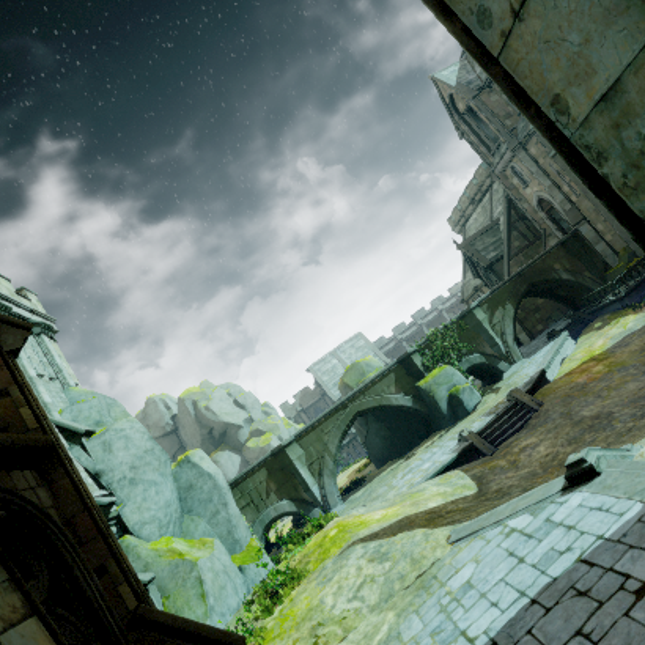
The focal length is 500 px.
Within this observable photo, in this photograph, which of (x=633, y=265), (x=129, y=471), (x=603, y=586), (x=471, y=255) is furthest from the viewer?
(x=471, y=255)

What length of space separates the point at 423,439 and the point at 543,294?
14718 mm

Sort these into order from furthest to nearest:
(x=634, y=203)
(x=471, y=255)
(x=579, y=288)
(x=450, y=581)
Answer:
1. (x=471, y=255)
2. (x=579, y=288)
3. (x=450, y=581)
4. (x=634, y=203)

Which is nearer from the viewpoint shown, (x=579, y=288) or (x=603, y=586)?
(x=603, y=586)

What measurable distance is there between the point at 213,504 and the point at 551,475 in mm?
12197

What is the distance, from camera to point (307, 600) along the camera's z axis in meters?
13.9

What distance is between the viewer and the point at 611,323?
28.6 metres

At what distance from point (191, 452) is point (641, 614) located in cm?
1737

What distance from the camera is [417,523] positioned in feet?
48.8

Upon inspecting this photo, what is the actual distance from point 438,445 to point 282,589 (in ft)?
41.2

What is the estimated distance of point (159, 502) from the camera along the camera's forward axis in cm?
1883

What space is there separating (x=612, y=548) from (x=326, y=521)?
1371cm

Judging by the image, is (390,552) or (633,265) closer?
(390,552)

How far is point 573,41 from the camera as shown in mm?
1965

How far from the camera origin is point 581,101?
211cm

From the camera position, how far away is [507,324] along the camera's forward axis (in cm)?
3209

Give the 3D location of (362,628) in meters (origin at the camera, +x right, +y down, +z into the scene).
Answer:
(0.95, 6.58, 11.40)

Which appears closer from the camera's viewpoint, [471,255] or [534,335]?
[534,335]

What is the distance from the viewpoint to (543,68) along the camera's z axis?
218 centimetres

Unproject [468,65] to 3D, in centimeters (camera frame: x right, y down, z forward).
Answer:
(1198, -2104, 3860)

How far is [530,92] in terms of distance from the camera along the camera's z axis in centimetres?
234

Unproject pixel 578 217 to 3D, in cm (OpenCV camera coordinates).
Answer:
(1807, -737, 3325)

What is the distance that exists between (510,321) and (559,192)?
34.9 ft
